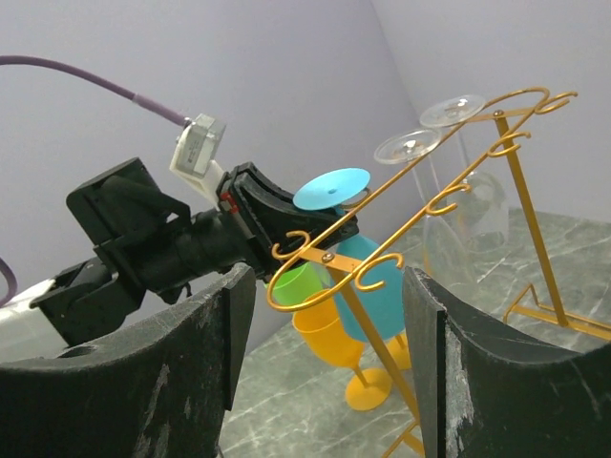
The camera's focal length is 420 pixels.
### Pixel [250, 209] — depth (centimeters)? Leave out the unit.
36.9

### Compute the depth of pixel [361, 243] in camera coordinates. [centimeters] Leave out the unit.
40.8

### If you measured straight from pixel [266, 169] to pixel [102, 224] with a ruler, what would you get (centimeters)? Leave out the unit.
46.2

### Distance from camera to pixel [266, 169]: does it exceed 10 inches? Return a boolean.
True

